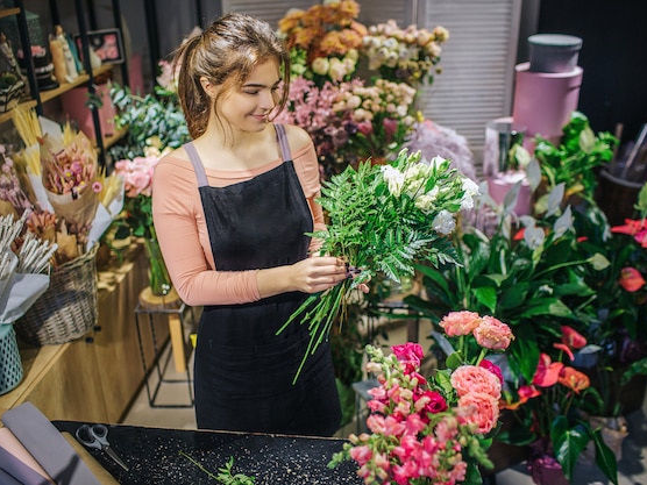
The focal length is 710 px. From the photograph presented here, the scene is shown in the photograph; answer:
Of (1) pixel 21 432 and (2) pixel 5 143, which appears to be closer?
(1) pixel 21 432

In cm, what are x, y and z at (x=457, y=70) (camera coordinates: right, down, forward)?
(71, -90, 372)

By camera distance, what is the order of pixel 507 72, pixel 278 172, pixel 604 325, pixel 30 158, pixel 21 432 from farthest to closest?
pixel 507 72, pixel 604 325, pixel 30 158, pixel 278 172, pixel 21 432

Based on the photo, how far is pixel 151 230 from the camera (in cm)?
254

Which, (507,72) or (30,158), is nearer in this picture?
(30,158)

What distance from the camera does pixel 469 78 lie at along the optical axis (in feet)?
12.2

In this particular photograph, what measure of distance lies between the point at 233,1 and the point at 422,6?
95 cm

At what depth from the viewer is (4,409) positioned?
191cm

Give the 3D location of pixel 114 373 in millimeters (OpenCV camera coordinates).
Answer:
(-798, 502, 2693)

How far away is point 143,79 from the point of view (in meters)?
3.87

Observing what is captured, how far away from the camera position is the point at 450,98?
3773mm

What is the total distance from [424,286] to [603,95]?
2.23m

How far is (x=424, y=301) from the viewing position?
2396mm

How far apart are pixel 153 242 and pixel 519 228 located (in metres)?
1.39

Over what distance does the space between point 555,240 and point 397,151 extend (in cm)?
62

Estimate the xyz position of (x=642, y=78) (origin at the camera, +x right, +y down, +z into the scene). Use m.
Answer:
(1.77, -0.91, 3.93)

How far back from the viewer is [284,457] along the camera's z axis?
4.57 feet

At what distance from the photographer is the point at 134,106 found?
113 inches

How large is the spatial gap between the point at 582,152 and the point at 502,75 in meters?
1.02

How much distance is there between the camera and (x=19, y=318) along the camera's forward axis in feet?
6.74

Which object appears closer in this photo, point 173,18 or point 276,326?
point 276,326

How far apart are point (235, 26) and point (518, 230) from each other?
63.2 inches

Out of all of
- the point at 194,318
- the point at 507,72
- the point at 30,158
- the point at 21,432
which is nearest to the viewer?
the point at 21,432
